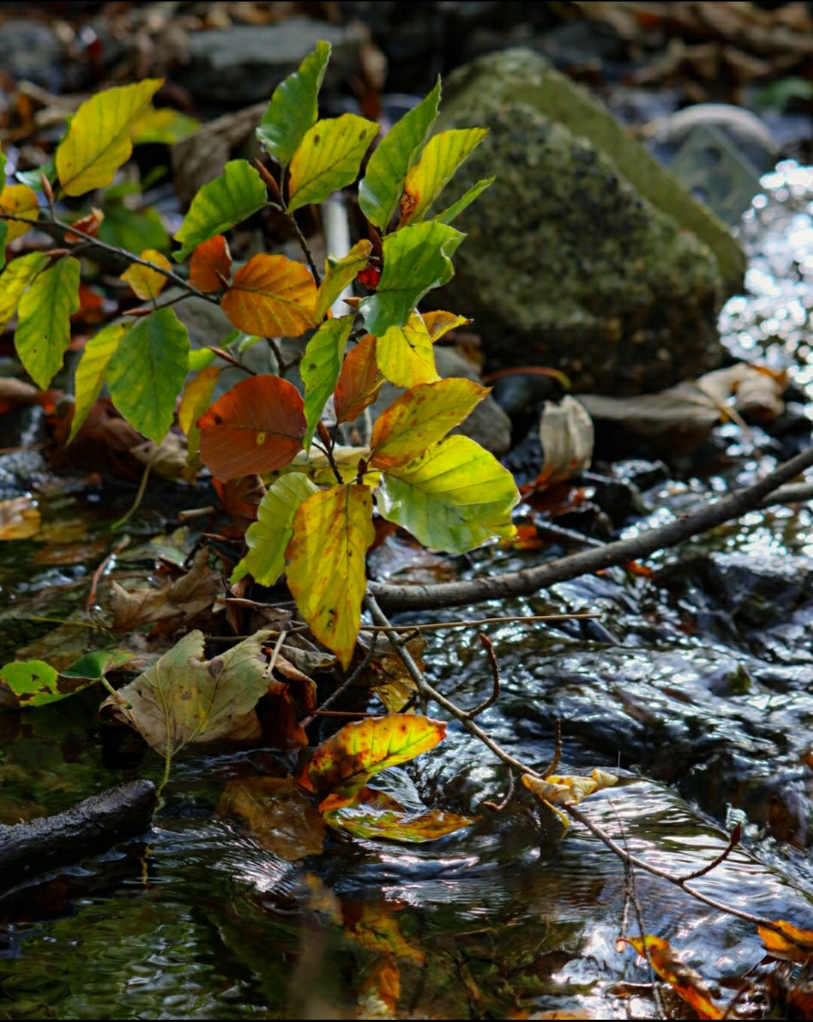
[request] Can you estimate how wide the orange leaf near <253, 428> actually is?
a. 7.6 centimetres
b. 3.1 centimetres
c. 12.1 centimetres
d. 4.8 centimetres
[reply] d
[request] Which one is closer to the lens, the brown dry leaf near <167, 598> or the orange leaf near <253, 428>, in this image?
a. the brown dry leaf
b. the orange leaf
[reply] b
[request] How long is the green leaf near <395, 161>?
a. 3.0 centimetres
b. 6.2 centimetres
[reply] b
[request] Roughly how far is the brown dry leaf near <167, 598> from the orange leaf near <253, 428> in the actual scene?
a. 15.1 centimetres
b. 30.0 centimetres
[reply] a
